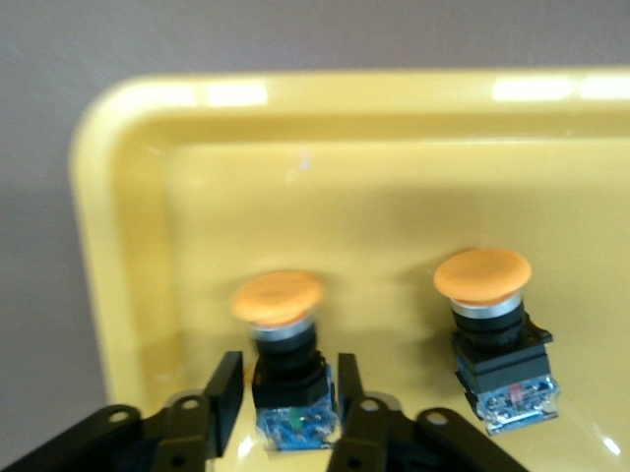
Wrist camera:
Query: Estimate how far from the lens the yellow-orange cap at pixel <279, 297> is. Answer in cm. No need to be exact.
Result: 16cm
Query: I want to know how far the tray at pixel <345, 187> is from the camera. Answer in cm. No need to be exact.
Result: 17cm
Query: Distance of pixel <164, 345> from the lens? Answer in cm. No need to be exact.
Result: 18cm
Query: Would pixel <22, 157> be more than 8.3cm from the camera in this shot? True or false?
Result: True
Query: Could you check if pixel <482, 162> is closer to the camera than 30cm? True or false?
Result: True
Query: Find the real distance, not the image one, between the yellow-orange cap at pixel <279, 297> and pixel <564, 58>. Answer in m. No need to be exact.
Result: 0.16m
